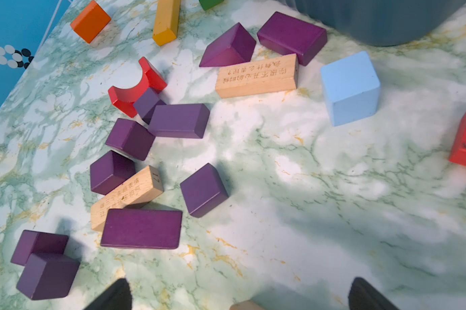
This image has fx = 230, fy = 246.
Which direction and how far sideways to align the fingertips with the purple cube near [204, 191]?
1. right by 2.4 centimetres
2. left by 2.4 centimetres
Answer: 2
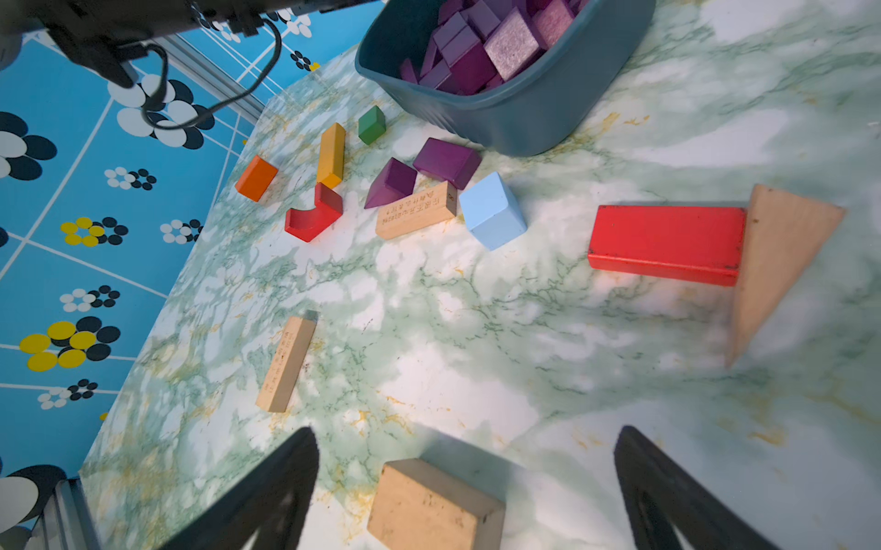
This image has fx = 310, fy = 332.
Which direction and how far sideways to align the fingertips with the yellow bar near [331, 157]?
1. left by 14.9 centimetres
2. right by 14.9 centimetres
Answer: 1
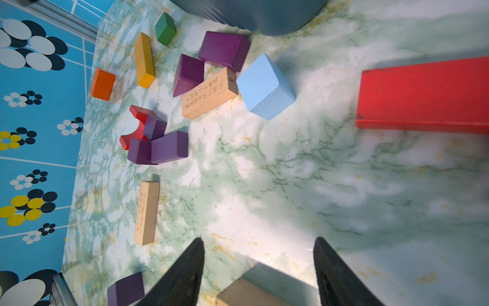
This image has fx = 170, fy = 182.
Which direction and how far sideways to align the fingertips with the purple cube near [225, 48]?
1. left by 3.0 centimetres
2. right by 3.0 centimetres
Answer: 1
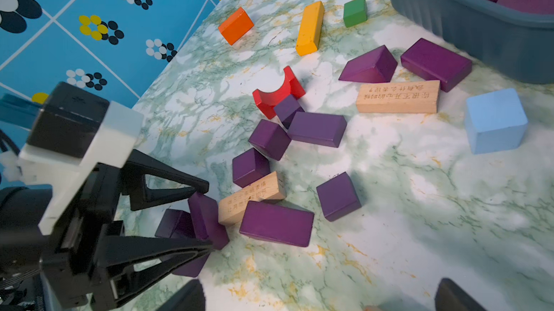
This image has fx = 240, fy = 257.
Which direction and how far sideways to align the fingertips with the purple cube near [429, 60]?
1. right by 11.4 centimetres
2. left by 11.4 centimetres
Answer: 1
